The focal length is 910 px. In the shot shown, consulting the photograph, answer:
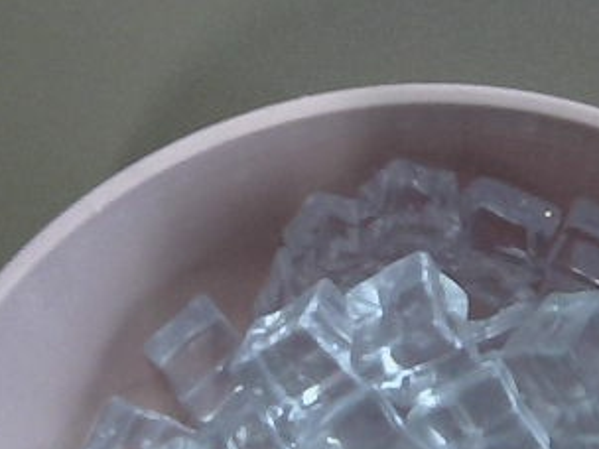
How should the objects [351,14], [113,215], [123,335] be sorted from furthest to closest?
[351,14] → [123,335] → [113,215]

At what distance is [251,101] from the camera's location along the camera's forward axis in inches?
10.02

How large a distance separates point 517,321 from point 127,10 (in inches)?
5.43

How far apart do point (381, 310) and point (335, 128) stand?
0.171 feet

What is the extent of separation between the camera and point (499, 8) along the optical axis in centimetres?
24.5

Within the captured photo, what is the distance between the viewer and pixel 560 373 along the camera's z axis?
0.632 ft

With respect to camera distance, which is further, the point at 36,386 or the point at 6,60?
the point at 6,60

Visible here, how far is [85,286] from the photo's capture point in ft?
0.609

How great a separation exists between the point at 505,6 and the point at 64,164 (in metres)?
0.130

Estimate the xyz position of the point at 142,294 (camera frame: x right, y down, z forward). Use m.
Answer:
(-0.035, 0.016, 0.212)

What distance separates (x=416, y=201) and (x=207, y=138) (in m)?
0.062

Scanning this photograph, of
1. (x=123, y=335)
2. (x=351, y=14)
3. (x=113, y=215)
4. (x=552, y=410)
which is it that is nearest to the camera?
(x=113, y=215)

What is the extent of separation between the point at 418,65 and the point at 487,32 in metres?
0.021

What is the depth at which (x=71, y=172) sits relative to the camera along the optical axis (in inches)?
10.29

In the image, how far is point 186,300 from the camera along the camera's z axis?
22.4cm

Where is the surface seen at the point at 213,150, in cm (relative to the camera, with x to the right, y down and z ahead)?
(-1.5, -1.3, 16.0)

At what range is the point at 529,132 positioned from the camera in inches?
6.50

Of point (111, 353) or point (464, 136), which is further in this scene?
point (111, 353)

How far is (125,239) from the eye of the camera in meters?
0.178

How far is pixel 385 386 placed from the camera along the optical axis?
0.650 ft

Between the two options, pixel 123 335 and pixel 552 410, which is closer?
pixel 552 410

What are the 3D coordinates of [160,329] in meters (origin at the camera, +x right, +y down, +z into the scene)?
(-0.033, 0.025, 0.224)
